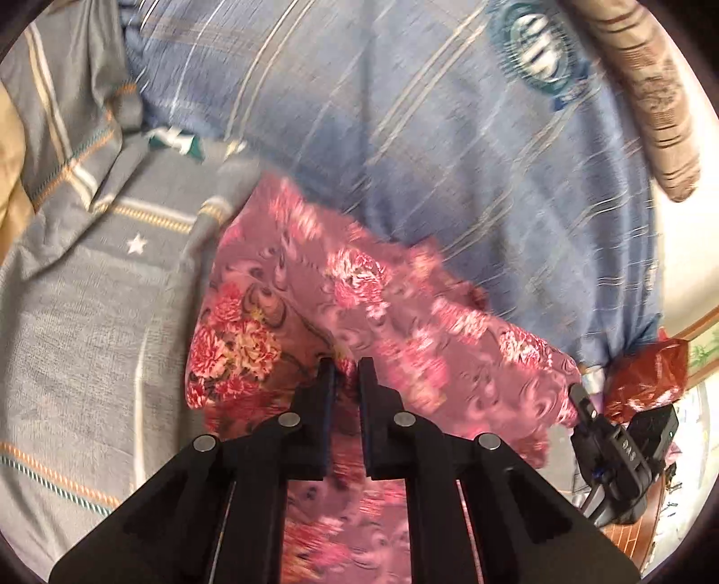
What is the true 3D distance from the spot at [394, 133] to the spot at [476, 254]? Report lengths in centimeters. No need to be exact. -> Close to 17 centimeters.
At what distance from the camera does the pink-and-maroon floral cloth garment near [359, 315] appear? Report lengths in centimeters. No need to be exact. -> Approximately 18 centimeters.
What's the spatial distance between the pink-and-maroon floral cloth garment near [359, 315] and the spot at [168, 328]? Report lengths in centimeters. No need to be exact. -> ~12 centimeters
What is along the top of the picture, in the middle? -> Blue fabric with pale lines
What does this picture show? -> A black two-fingered gripper reaches toward a piece of patterned cloth, with other fabrics spread around it and a second dark gripper at the right.
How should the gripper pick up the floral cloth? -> Pinch a fold gently and lift slowly
